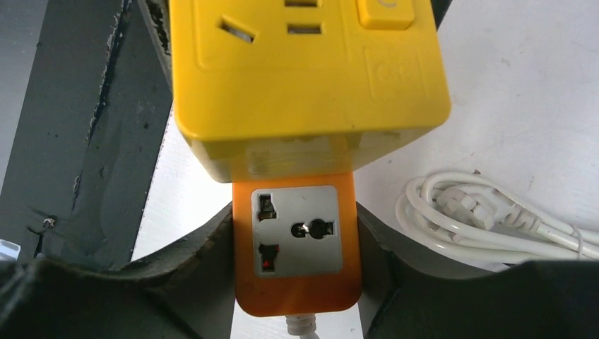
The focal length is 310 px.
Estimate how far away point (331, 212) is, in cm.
11.9
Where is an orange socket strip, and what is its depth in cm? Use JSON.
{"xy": [318, 293], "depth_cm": 11.7}
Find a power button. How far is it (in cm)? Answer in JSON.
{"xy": [386, 14], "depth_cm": 7.1}
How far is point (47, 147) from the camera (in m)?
0.255
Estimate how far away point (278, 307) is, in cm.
11.7
